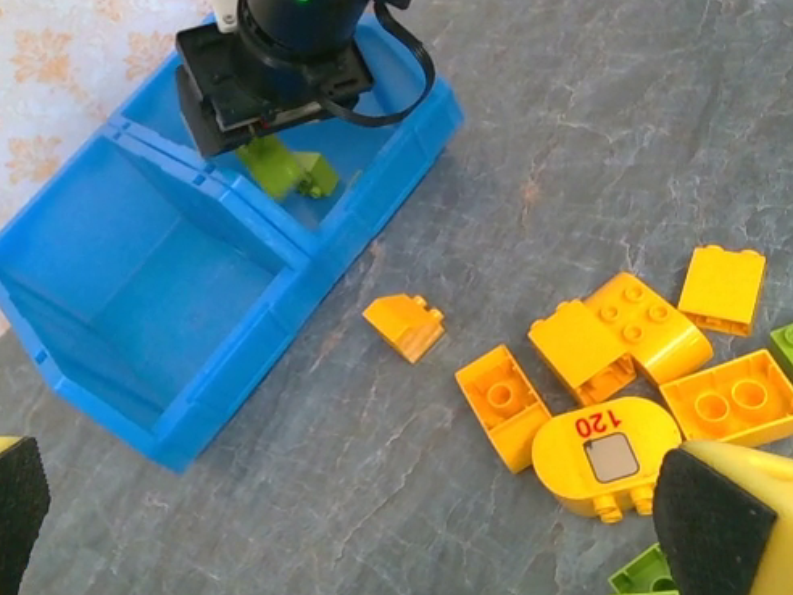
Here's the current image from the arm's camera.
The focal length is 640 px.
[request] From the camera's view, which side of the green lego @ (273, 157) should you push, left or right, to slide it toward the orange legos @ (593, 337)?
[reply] Left
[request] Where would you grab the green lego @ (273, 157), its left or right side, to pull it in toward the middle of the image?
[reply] Right
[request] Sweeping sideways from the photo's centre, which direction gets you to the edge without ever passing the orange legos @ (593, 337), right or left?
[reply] Left
